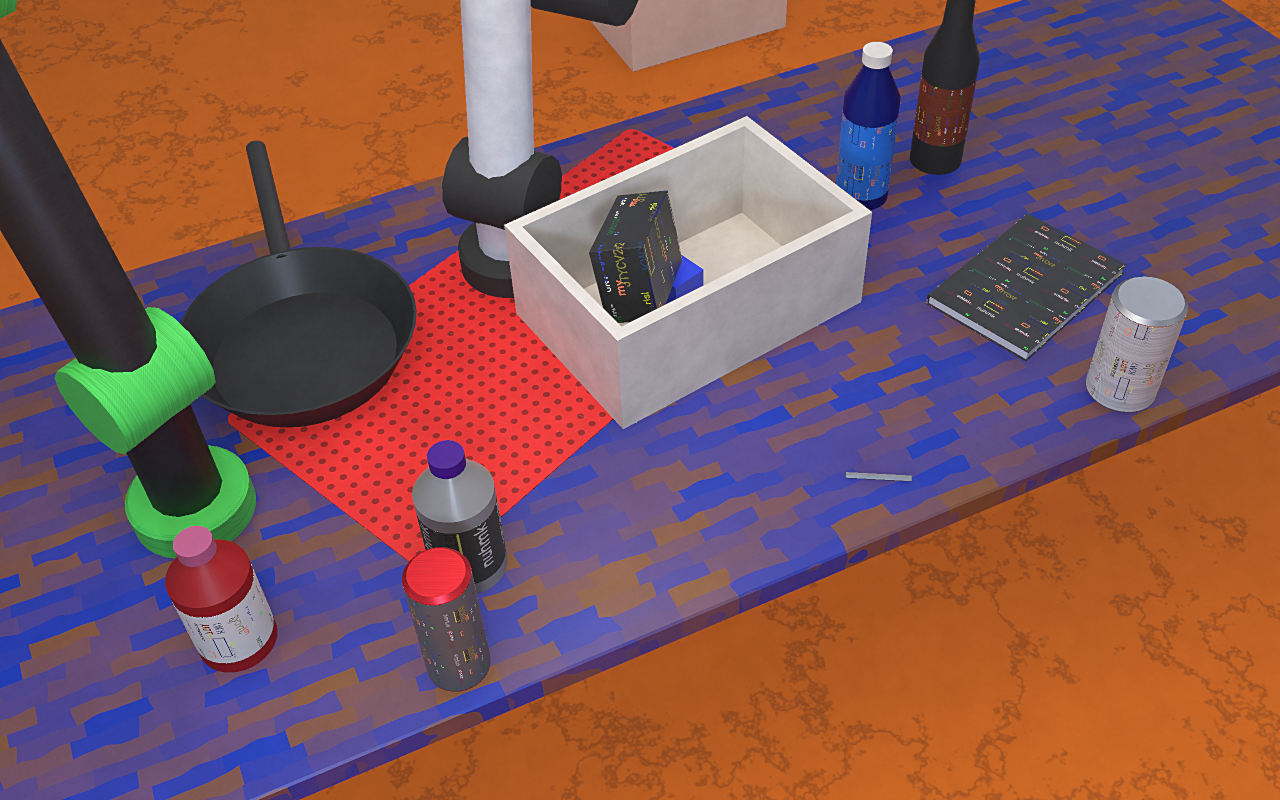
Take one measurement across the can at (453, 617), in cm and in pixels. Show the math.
Physical span ≈ 5.0 cm
Endpoints: (415, 628), (479, 610)
Span in the image = √((479 − 415)² + (628 − 610)²) = 66 px
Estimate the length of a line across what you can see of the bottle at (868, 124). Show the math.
Physical span ≈ 5.7 cm
Endpoints: (842, 121), (896, 128)
Span in the image = √((896 − 842)² + (128 − 121)²) = 54 px
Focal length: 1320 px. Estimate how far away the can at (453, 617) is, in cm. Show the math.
Distance from the camera = focal length × physical span / span in the image = 1320 × 5.0 / 66 = 100.0 cm
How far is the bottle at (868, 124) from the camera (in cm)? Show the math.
Distance from the camera = focal length × physical span / span in the image = 1320 × 5.7 / 54 = 139.3 cm
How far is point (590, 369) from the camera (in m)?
1.274
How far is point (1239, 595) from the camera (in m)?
1.827
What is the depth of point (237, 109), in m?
2.696
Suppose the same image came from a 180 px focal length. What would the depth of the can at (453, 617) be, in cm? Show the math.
Distance from the camera = focal length × physical span / span in the image = 180 × 5.0 / 66 = 13.6 cm
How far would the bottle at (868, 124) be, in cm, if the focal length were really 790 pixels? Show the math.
Distance from the camera = focal length × physical span / span in the image = 790 × 5.7 / 54 = 83.4 cm
